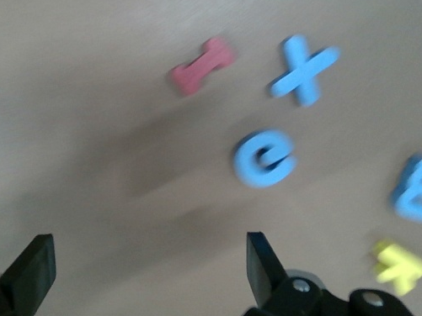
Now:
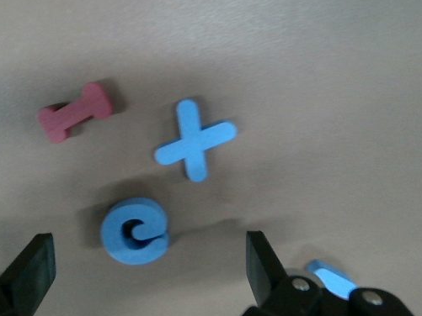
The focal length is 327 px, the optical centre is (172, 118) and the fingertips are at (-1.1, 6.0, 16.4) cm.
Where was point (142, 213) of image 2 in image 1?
[270, 139]
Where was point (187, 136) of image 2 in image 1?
[297, 67]
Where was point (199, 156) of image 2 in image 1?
[311, 81]
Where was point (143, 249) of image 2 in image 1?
[274, 170]
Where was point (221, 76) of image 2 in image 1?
[318, 10]
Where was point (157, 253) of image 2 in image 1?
[287, 170]
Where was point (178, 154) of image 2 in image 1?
[292, 83]
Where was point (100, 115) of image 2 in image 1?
[225, 63]
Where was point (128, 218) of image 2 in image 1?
[259, 146]
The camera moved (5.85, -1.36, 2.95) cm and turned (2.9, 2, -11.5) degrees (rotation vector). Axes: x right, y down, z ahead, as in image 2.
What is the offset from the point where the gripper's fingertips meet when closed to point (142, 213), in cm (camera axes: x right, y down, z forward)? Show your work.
Match in image 1: (270, 139)
Lens distortion: small
Without the rotation = (270, 139) rotated by (-2.9, -2, 11.5) degrees = (251, 173)
Disparity in x = 251 - 142 = 109 px
Pixels from centre = 251 - 172 = 79 px
Depth = (focal length * move right - pixels from centre * move ahead) / disparity = (327 * 5.85 - 79 * 2.95) / 109 = (1912.95 - 233.05) / 109 = 1679.9 / 109 = 15.4 cm
Right of the camera = (x - centre x) * depth / focal length = (142 - 172) * 15.4 / 327 = -1.4 cm
Down from the camera = (y - centre y) * depth / focal length = (213 - 118) * 15.4 / 327 = 4.5 cm
From the fingertips = (right, down, depth) - fingertips = (-1.4, 4.5, 15.4) - (-1.1, 6.0, 16.4) = (-0.3, -1.5, -1.0) cm
Between the fingers? maybe
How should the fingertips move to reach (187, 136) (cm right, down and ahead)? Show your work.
Match in image 1: (297, 67)
Lens distortion: small
Without the rotation = (297, 67) rotated by (-2.9, -2, 11.5) degrees = (289, 109)
Disparity in x = 289 - 187 = 102 px
Pixels from centre = 289 - 172 = 117 px
Depth = (focal length * move right - pixels from centre * move ahead) / disparity = (327 * 5.85 - 117 * 2.95) / 102 = (1912.95 - 345.15) / 102 = 1567.8 / 102 = 15.4 cm
Right of the camera = (x - centre x) * depth / focal length = (187 - 172) * 15.4 / 327 = 0.7 cm
Down from the camera = (y - centre y) * depth / focal length = (136 - 118) * 15.4 / 327 = 0.8 cm
From the fingertips = (right, down, depth) - fingertips = (0.7, 0.8, 15.4) - (-1.1, 6.0, 16.4) = (1.8, -5.2, -1.0) cm
Between the fingers? no
